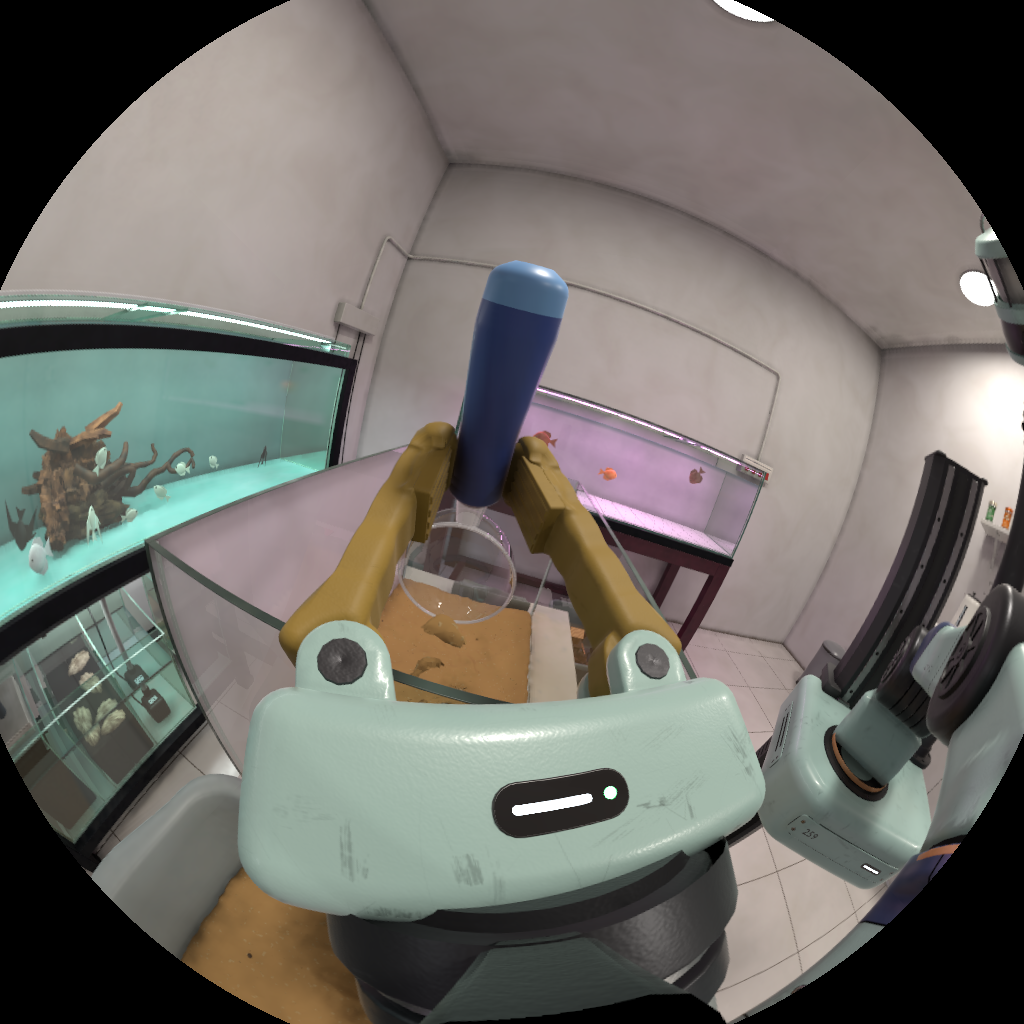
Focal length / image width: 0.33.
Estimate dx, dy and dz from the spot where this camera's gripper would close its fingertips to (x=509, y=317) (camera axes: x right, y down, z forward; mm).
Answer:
(12, -34, -51)

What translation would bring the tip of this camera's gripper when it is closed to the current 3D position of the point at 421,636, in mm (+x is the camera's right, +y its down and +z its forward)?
(-164, 264, 478)

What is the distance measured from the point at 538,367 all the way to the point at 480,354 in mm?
18

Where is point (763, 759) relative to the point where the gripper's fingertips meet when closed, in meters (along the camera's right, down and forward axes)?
(0.390, 0.392, 0.171)

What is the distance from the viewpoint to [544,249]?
1.548 m

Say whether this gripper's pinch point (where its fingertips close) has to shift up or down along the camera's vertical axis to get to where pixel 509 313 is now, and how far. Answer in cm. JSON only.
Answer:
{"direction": "up", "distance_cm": 3.5}

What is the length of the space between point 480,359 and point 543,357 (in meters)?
0.019

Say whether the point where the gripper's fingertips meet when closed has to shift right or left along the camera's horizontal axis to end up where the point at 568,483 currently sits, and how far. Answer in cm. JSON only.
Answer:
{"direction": "right", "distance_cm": 3.3}

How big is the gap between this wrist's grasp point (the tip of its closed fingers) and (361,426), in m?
2.123

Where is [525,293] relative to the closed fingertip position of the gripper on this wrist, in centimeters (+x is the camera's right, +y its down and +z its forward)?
(1.6, -3.9, -5.5)

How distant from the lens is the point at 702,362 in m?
1.632

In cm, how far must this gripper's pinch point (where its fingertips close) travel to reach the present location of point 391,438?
201.6

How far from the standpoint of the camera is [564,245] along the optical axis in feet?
5.012

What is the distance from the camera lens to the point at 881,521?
4.393 ft

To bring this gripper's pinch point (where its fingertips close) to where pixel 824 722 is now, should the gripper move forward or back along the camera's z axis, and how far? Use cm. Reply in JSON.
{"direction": "forward", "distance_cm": 6.6}

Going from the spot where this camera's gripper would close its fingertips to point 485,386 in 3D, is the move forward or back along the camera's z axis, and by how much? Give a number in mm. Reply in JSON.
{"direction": "back", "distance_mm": 35}

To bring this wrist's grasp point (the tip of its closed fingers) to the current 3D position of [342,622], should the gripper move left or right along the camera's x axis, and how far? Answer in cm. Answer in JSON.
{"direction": "left", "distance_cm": 1.9}

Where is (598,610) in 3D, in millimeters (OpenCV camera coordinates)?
(23, 26, 86)

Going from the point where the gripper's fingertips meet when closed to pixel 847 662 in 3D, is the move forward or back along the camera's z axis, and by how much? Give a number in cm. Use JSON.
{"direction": "forward", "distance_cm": 11.4}

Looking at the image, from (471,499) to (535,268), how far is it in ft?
0.275
